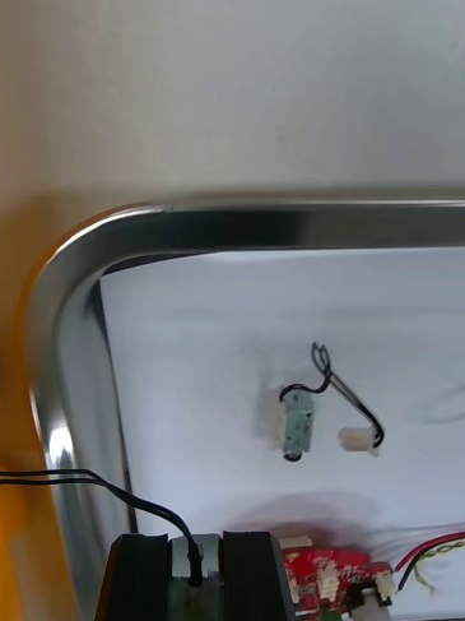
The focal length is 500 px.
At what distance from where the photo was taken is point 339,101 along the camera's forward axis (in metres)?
0.136

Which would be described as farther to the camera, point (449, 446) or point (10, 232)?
point (449, 446)

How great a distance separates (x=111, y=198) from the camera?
0.460ft

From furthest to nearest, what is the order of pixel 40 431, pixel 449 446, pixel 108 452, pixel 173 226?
pixel 449 446 > pixel 108 452 > pixel 40 431 > pixel 173 226

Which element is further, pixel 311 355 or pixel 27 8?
pixel 311 355

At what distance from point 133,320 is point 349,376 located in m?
0.078

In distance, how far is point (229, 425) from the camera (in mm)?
181

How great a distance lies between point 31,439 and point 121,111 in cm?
11.8

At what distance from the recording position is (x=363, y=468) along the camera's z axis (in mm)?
200

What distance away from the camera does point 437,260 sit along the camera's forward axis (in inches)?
6.29

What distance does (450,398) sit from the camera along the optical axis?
18.8 cm

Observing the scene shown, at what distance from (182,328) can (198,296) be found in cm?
1.2

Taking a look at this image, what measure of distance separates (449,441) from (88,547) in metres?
0.139

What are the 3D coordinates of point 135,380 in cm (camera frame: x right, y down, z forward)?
(-3.3, 2.3, 16.6)

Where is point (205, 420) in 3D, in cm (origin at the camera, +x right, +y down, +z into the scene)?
(-1.0, 3.9, 17.9)

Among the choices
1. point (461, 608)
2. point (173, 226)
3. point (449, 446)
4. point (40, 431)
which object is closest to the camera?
point (173, 226)

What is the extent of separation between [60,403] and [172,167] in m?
0.073

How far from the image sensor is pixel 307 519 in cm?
21.1

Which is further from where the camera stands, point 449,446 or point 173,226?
point 449,446

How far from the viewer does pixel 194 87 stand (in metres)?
0.130

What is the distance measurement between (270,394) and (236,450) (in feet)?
0.092

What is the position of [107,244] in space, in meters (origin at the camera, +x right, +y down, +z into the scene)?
(-0.029, -0.016, 0.116)

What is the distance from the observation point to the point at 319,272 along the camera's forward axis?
15.6 centimetres
